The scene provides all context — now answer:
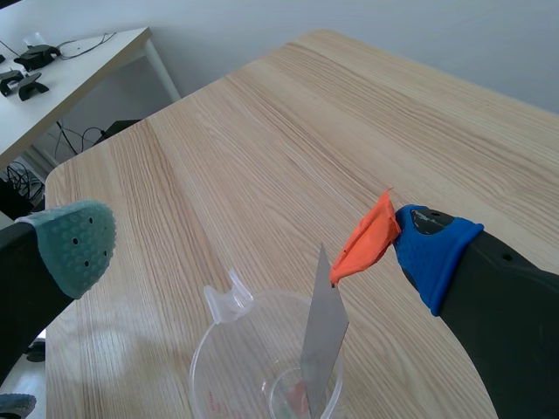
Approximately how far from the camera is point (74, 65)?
2.819ft

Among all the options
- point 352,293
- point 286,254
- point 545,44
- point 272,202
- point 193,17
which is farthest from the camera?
point 193,17

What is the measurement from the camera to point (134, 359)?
12.77 inches

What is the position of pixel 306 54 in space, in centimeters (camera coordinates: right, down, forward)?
(3.9, -28.3, 62.8)

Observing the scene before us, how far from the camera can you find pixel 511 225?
0.307m

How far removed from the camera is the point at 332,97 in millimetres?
521

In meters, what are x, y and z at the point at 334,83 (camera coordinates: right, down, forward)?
(0.079, -0.198, 0.543)

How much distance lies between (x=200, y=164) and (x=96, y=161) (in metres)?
0.193

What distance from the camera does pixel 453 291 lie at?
9.0cm

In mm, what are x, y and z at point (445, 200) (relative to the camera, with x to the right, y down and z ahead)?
(163, -7, 344)

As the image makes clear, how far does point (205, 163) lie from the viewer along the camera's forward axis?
49.2 cm

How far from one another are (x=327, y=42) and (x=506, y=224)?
480 millimetres

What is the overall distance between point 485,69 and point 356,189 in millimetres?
592

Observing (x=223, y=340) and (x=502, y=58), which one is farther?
(x=502, y=58)

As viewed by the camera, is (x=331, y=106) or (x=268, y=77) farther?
(x=268, y=77)

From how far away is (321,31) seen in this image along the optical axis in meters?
0.665

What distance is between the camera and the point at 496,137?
0.379m

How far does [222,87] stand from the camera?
622mm

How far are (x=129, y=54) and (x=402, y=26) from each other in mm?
668

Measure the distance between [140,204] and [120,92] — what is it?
714 mm

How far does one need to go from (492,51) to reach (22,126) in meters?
0.999

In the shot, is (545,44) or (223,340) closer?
(223,340)

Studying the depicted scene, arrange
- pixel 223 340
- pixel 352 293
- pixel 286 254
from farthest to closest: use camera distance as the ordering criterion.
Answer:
pixel 286 254
pixel 352 293
pixel 223 340
